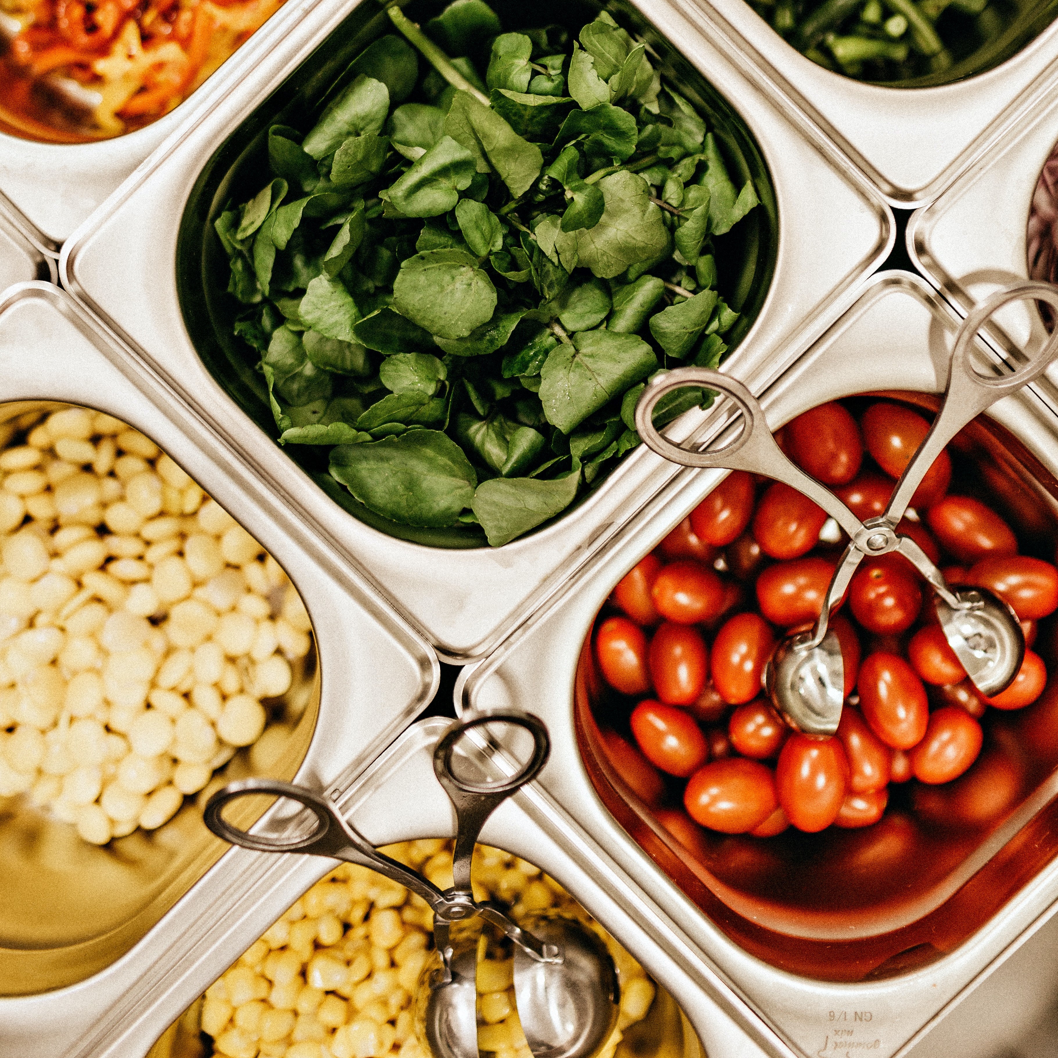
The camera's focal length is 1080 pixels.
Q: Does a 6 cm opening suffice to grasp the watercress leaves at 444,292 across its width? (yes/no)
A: Yes.
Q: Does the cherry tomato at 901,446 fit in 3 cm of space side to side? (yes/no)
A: Yes.
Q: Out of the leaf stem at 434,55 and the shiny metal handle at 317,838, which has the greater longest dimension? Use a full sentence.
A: Comparing the leaf stem at 434,55 and the shiny metal handle at 317,838, the one that measures more along its longest axis is the shiny metal handle.
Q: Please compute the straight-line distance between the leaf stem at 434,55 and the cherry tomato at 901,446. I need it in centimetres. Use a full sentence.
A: The 3D distance between the leaf stem at 434,55 and the cherry tomato at 901,446 comes to 18.4 cm.
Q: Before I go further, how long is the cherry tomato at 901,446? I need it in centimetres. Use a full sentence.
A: End to end, the cherry tomato at 901,446 spans about 3.6 cm.
